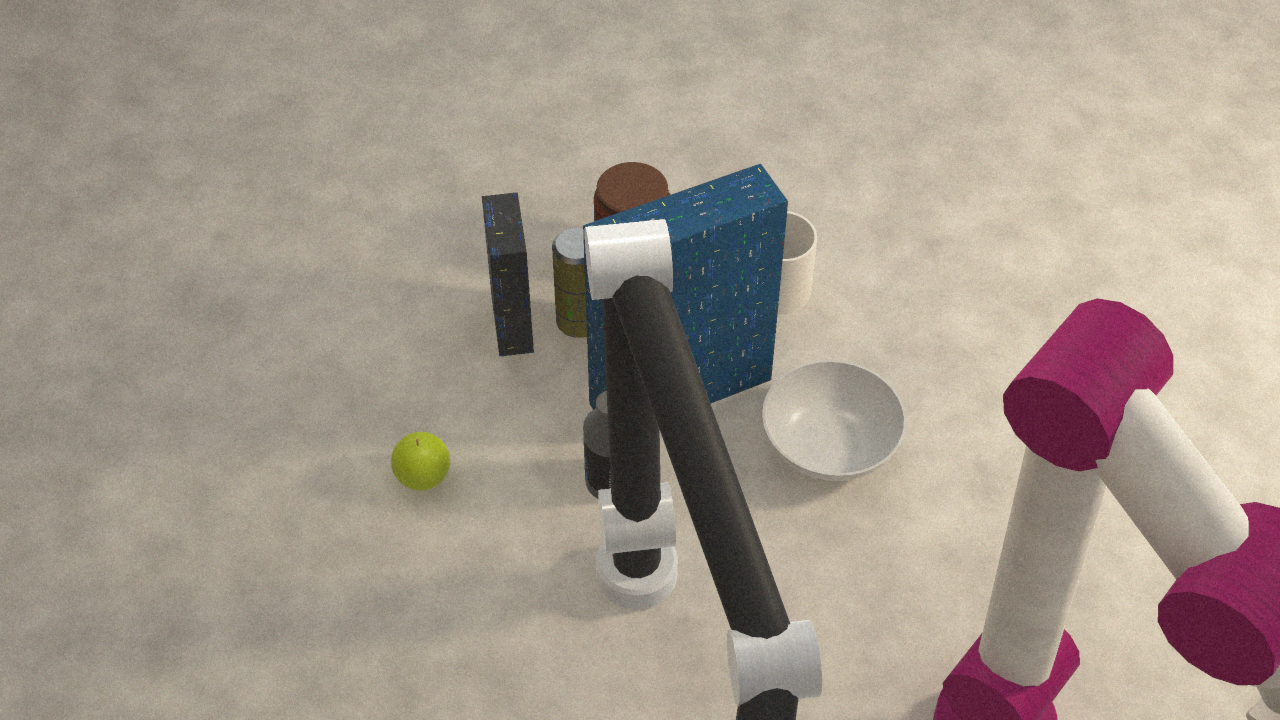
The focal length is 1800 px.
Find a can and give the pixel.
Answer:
[570,282]

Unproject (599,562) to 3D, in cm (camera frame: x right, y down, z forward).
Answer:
(-4.1, 20.4, 181.3)

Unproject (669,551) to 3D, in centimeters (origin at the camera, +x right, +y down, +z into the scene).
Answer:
(3.0, 19.4, 182.1)

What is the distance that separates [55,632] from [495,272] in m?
0.576

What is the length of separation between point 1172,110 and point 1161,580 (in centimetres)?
70.4

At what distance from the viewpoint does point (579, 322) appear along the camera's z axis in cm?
201.2

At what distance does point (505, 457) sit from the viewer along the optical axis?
1.936 m

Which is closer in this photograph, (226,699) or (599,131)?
(226,699)

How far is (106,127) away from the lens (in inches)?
88.58

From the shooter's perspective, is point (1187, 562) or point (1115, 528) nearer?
point (1187, 562)

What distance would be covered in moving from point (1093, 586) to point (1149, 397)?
1.941 ft

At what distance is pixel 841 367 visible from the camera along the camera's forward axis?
195.7 cm

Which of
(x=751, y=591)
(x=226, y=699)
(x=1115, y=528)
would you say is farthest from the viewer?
(x=1115, y=528)

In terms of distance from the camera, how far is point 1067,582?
1471mm

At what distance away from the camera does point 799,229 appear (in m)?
2.046

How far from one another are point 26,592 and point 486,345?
1.820 ft

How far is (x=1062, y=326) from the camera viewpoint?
1327 millimetres

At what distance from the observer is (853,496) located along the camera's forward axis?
190.5 centimetres
